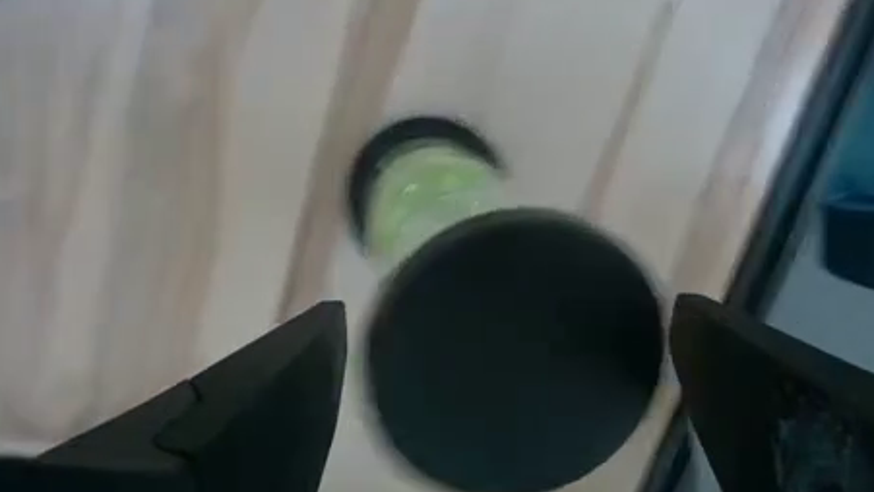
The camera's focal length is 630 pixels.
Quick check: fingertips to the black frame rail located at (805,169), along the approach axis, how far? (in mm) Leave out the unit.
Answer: 101
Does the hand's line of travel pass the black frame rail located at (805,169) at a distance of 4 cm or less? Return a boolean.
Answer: False
